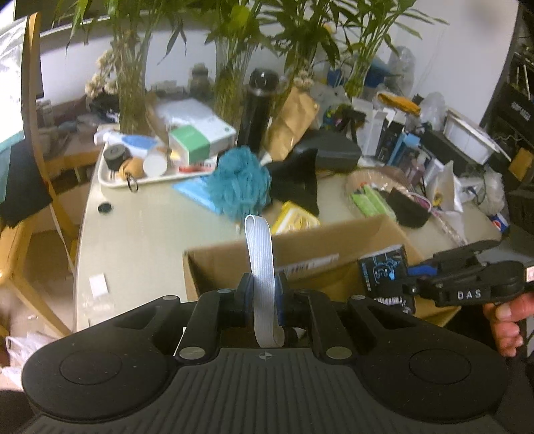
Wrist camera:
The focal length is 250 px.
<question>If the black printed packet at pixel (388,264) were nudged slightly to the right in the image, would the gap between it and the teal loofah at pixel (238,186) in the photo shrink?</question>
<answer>No</answer>
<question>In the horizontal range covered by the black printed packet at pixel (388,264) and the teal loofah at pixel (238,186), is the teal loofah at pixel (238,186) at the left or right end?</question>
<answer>Left</answer>
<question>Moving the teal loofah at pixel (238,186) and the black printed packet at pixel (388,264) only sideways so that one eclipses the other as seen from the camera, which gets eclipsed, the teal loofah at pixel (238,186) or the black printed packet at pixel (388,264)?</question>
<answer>The teal loofah</answer>
